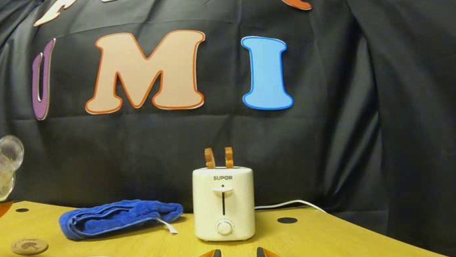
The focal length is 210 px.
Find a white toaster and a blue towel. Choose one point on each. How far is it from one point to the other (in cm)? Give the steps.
White toaster: at (222, 185), depth ≈ 43.6 cm
Blue towel: at (86, 223), depth ≈ 37.6 cm
Offset in the image plane ≈ 33.6 cm
Depth offset = 43.6 - 37.6 = 6.0 cm
Straight-line distance = sqrt(offset in the image plane^2 + depth offset^2) = sqrt(33.6^2 + 6.0^2) = 34.1 cm
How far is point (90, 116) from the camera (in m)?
0.555
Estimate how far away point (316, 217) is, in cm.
60.2
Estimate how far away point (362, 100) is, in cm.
67.2
